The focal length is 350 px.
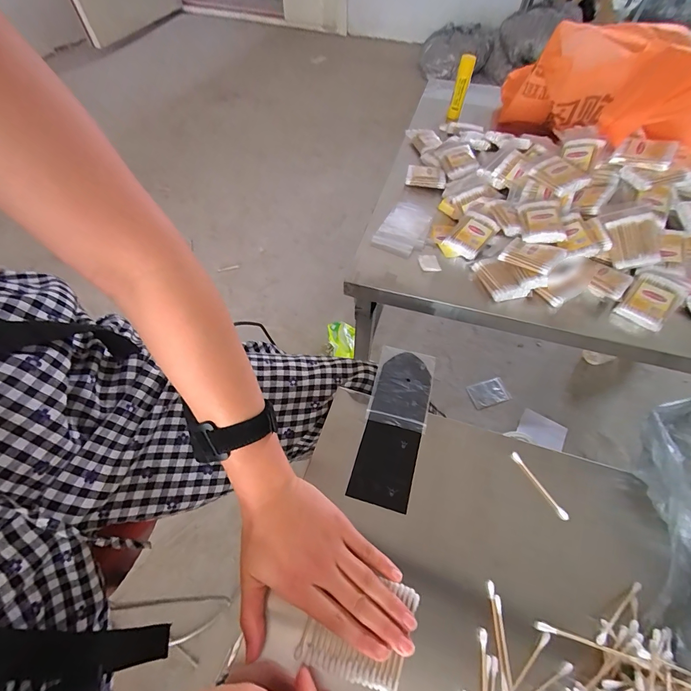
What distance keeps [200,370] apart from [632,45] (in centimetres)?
80.1

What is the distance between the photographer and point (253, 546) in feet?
0.968

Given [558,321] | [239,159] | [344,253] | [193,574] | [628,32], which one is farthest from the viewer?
[239,159]

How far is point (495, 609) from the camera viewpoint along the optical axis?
0.291 meters

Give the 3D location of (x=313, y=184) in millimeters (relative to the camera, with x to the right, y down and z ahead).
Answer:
(-141, -721, 1563)

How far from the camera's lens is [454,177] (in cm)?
65.1

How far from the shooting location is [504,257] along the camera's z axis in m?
0.512

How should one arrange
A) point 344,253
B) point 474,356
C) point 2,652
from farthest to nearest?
point 344,253, point 474,356, point 2,652

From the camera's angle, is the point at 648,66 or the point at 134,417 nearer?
the point at 134,417

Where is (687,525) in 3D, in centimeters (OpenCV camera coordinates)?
(29.8, 15.7, 30.2)

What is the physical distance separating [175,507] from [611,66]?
0.890m

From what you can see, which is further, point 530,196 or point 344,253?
point 344,253

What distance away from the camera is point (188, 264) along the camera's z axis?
0.247 meters

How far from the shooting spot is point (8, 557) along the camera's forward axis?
0.848 feet

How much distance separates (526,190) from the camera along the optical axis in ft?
1.840

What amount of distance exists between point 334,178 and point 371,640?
165.9cm

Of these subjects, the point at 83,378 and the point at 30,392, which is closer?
the point at 30,392

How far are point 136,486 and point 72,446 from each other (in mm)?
68

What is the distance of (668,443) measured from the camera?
1.134 ft

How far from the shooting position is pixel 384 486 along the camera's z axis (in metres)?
0.347

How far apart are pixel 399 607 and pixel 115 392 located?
32.5 cm

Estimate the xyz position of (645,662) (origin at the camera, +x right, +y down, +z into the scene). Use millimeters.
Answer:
(221, 233, 253)

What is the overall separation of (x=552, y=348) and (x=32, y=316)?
1147 millimetres
